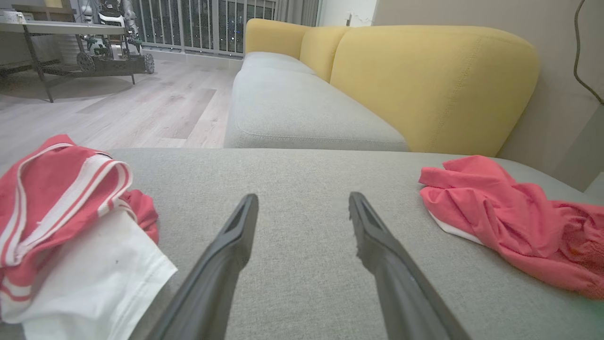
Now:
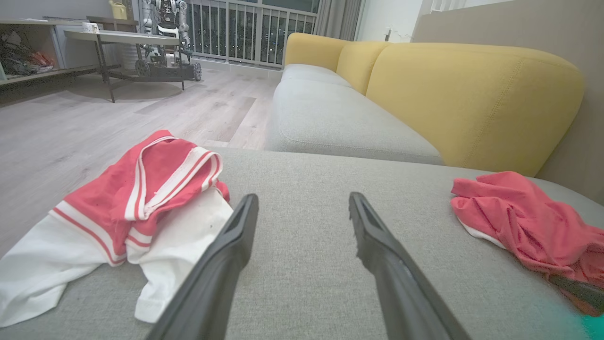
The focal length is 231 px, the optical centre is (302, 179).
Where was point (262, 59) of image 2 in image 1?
[222, 48]
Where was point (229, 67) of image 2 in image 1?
[185, 58]
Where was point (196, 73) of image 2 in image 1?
[147, 65]
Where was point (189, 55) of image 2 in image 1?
[139, 45]
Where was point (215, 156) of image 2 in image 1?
[121, 165]
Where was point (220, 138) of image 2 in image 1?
[177, 135]
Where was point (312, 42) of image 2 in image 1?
[272, 29]
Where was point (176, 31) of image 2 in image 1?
[121, 19]
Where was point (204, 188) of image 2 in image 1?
[102, 212]
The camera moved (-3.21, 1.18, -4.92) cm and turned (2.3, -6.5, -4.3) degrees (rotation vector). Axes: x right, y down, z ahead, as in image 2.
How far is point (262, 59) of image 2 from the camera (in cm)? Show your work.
In image 1: (222, 48)
Lens distortion: small
Corrected for the turn = (222, 48) rotated by (-2.3, 6.5, 4.3) degrees = (261, 59)
Parallax in x = 261 − 262 = -1 px, too small to triangulate
Estimated depth ≈ 376.3 cm
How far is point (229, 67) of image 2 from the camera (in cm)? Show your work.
In image 1: (185, 58)
Lens distortion: small
Corrected for the turn = (185, 58) rotated by (-2.3, 6.5, 4.3) degrees = (226, 68)
Parallax in x = 226 − 229 = -3 px, too small to triangulate
Estimated depth ≈ 364.4 cm
